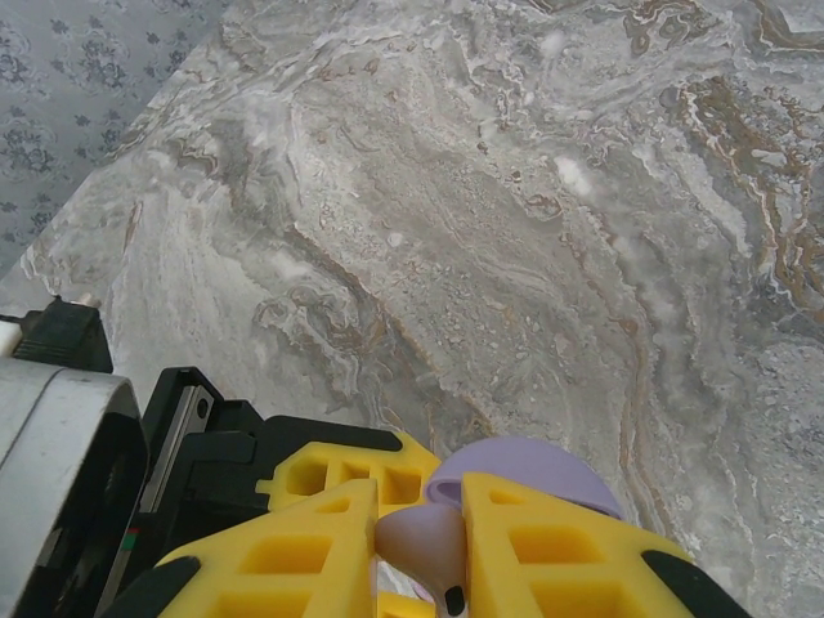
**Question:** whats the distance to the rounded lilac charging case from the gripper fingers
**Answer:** 1.5 in

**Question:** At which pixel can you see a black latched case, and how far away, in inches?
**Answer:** not in this picture

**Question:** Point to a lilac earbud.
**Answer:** [419, 552]

